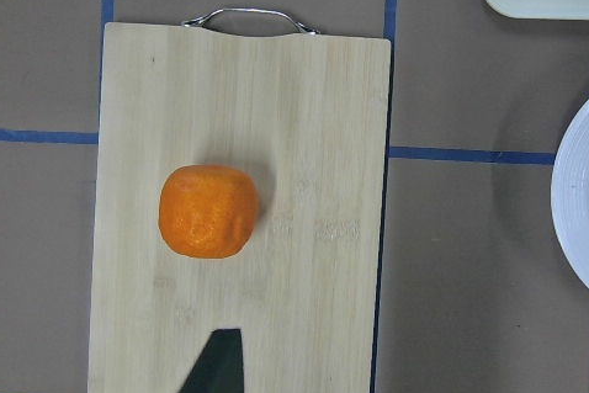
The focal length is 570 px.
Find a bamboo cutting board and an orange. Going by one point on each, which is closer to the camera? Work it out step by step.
Bamboo cutting board: at (284, 109), depth ≈ 48.6 cm
Orange: at (207, 201), depth ≈ 41.9 cm
Comparison: 41.9 < 48.6
Closer to the camera: orange
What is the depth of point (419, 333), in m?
0.498
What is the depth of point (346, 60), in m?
0.485
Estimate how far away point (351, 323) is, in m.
0.491
